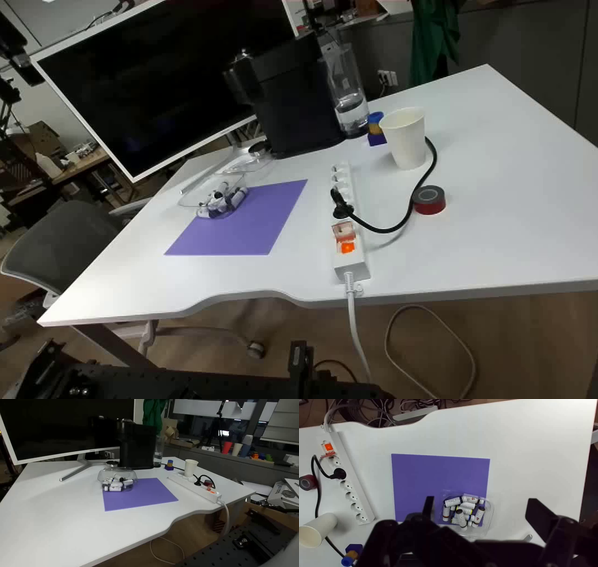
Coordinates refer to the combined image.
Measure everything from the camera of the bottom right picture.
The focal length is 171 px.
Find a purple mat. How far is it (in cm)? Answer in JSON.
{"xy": [439, 473], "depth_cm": 58.2}
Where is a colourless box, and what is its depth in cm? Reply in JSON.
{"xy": [490, 513], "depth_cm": 62.7}
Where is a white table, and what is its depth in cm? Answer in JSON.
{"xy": [532, 457], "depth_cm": 55.7}
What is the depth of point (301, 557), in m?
0.719
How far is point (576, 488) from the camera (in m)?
0.590
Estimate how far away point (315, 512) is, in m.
0.641
